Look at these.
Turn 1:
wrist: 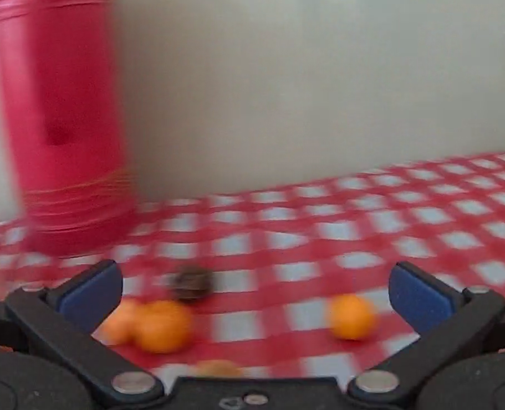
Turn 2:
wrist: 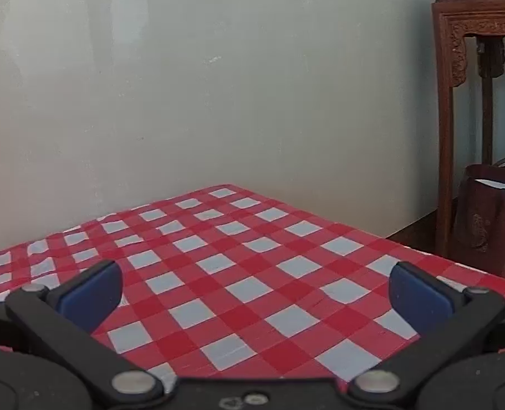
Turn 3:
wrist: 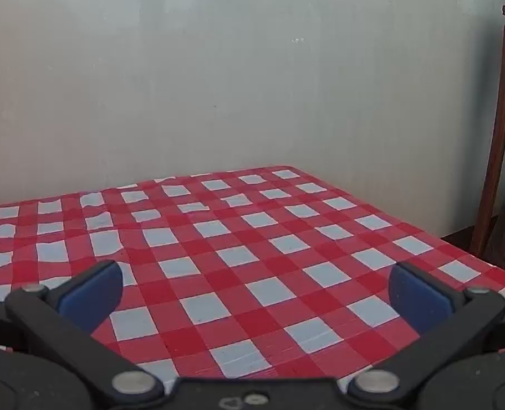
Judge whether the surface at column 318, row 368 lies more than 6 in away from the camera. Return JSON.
{"answer": true}
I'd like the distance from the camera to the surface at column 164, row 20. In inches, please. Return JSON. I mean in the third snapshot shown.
{"answer_in": 19.7}
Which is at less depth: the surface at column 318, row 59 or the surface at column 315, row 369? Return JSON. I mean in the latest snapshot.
{"answer": "surface at column 315, row 369"}
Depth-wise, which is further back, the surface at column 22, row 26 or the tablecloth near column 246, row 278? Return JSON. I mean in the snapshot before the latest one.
{"answer": "surface at column 22, row 26"}
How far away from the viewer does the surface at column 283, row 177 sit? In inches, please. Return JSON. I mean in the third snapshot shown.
{"answer_in": 23.1}
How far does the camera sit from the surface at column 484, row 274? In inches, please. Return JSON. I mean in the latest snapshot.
{"answer_in": 13.2}
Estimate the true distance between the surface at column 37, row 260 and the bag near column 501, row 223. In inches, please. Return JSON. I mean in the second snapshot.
{"answer_in": 32.2}
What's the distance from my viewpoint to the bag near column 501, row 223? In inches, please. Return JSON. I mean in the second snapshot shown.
{"answer_in": 29.0}
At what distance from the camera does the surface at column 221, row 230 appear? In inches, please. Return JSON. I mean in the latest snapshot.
{"answer_in": 16.9}
